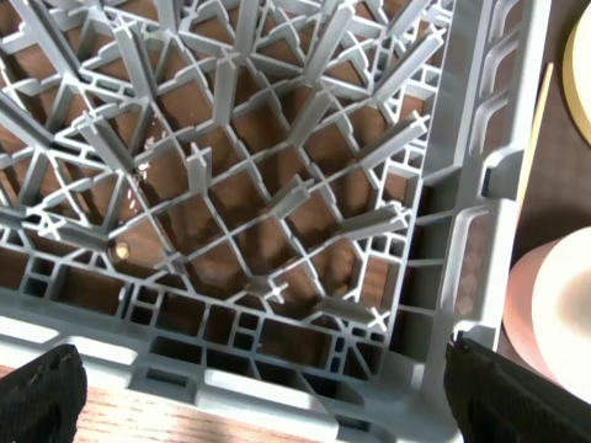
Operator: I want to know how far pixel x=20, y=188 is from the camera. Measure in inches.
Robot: Roughly 9.9in from the viewpoint.
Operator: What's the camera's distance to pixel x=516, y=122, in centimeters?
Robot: Somewhere near 22.5cm.
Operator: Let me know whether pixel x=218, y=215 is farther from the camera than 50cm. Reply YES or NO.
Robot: NO
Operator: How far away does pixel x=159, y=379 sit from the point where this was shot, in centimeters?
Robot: Approximately 18.5cm.
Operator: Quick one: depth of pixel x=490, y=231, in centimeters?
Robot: About 21.7cm from the camera.
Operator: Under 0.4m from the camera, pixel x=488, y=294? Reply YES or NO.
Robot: YES
